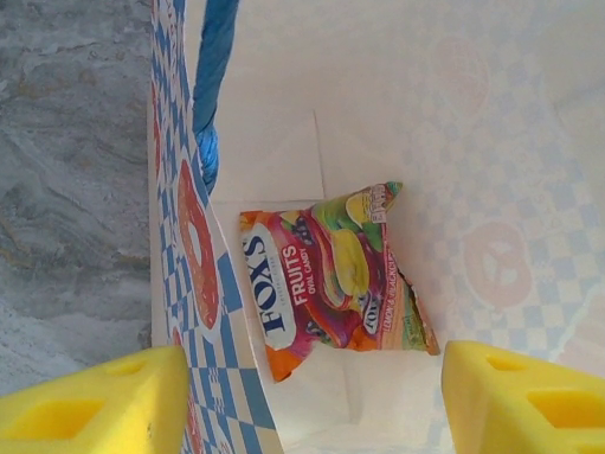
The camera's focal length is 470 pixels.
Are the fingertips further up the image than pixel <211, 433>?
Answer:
Yes
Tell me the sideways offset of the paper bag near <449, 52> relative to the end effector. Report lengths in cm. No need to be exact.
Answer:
Right 8 centimetres
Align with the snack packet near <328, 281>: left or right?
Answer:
Right
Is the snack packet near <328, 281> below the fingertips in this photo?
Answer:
No
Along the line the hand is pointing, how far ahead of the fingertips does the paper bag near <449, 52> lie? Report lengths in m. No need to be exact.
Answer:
~0.22 metres
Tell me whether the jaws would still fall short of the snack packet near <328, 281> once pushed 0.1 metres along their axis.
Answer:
Yes
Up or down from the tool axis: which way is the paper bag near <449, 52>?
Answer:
Up
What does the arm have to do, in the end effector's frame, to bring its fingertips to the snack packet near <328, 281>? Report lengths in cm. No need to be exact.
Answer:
Right 1 centimetre / down 13 centimetres / forward 21 centimetres
